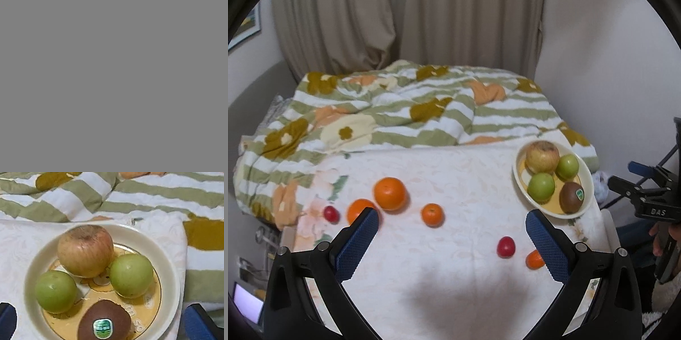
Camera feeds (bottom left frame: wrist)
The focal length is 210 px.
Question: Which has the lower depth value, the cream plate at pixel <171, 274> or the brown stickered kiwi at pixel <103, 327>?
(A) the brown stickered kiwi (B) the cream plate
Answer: (A) the brown stickered kiwi

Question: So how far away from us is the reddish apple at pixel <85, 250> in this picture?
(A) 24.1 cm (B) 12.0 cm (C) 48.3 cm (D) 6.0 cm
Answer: (A) 24.1 cm

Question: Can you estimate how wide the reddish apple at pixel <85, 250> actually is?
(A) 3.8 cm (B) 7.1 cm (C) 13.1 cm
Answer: (B) 7.1 cm

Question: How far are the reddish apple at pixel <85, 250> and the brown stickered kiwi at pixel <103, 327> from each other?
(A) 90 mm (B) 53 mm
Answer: (A) 90 mm

